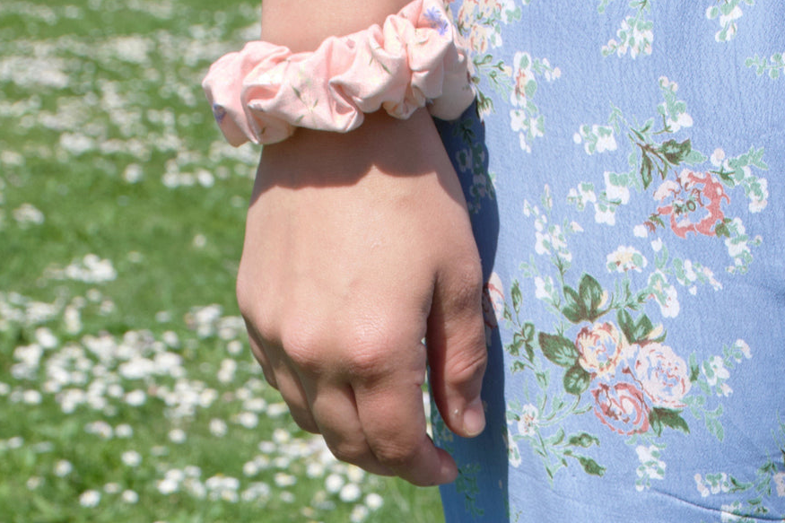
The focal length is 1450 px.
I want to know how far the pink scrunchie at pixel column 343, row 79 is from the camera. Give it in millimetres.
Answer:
about 486 millimetres
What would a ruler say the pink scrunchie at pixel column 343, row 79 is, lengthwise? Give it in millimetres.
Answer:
about 90 millimetres
